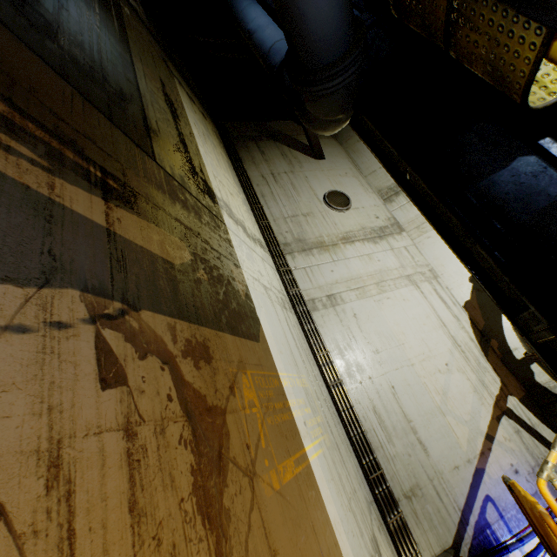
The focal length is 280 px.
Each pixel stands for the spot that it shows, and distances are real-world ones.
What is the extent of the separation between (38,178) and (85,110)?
47.7 inches

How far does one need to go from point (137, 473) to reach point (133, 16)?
27.3 feet

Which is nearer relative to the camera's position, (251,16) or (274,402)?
(274,402)

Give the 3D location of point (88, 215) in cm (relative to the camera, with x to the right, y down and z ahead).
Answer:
(-120, -40, 175)

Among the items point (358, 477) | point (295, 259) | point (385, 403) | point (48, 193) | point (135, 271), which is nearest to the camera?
point (48, 193)

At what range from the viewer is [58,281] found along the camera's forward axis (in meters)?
1.35

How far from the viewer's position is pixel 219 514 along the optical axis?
1.52 meters

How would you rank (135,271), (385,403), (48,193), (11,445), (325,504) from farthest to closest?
(385,403) → (325,504) → (135,271) → (48,193) → (11,445)

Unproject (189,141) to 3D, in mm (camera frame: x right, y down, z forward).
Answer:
(-1579, -2426, 4930)

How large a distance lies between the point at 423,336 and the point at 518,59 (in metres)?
5.52

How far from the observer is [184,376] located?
1809mm

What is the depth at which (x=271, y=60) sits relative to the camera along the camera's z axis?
147 inches

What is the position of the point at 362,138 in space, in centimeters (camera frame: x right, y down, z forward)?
(84, -140, 280)

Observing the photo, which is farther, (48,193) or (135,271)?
(135,271)

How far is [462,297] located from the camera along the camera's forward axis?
22.0 feet

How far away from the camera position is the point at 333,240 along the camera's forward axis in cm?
706

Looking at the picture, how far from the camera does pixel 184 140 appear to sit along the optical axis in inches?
183

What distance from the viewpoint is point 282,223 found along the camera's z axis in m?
7.07

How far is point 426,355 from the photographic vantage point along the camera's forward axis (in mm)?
5746

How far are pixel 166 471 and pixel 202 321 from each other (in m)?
1.14

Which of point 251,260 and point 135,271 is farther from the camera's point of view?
point 251,260

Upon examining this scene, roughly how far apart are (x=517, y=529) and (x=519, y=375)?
2733 millimetres

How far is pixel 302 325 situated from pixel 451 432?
10.6 feet
